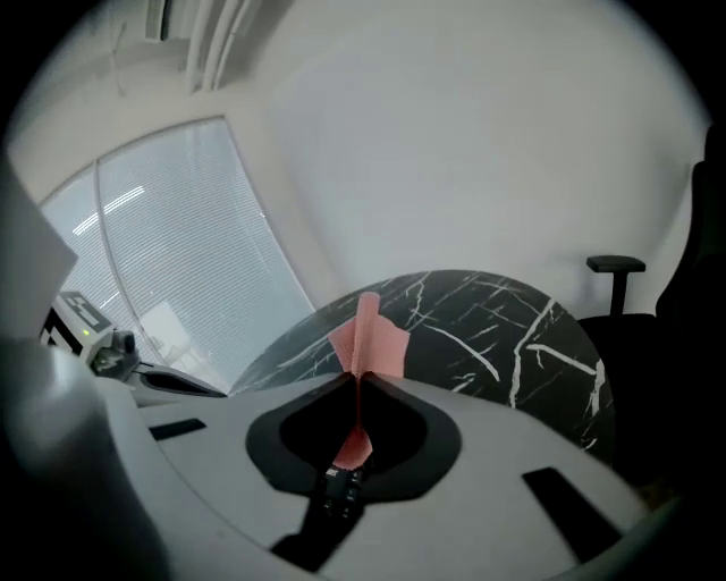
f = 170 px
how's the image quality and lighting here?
it's evenly lit but a bit soft, with strong fisheye distortion and dark corners.

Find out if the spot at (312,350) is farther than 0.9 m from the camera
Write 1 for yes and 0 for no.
0

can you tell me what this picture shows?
a fisheye view from a gripper with a piece of pink fabric between its jaws, over a black marble-patterned round table in a white-walled room with a black chair on the right and a window with blinds on the left.

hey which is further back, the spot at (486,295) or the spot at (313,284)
The spot at (313,284)

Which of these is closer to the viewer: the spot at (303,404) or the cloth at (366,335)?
The spot at (303,404)

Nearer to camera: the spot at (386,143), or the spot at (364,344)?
The spot at (364,344)

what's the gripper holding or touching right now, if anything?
a pink cloth

